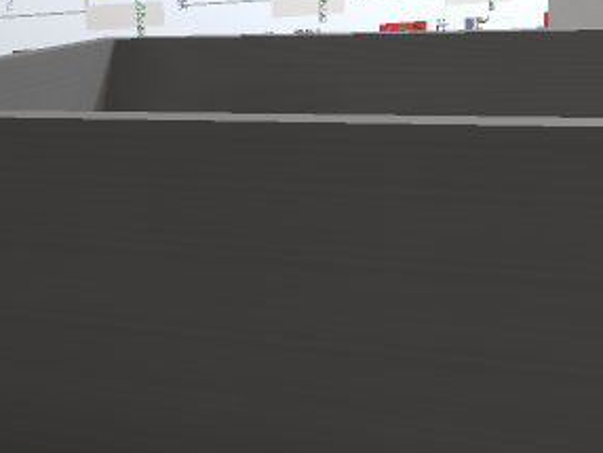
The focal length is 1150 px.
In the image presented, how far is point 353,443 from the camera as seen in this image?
0.33m

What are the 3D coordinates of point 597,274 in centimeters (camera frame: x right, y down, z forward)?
(7.2, 1.2, 29.2)

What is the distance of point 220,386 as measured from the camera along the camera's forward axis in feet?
1.11

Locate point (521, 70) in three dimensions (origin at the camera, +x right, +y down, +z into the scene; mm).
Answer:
(105, -75, 572)

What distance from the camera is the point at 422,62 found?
1.926ft

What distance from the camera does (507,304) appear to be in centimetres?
30.1

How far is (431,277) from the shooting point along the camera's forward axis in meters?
0.31

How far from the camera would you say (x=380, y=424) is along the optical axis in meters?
0.32

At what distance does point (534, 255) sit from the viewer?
29.6 centimetres

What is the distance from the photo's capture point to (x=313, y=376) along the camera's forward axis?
0.33 meters

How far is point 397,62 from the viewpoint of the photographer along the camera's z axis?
1.941 ft
